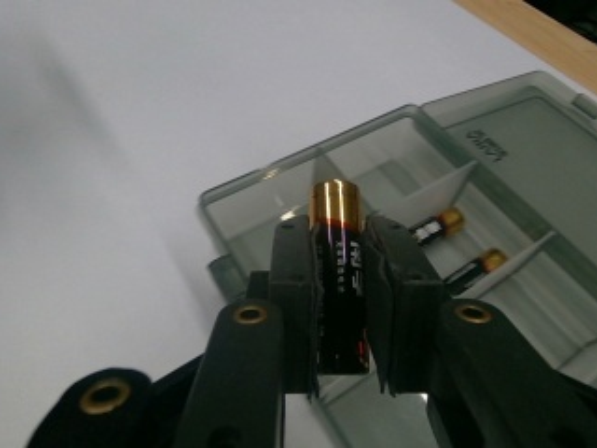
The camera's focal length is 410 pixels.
- battery (x, y): [336, 271]
- open box position in the image: [482, 221]
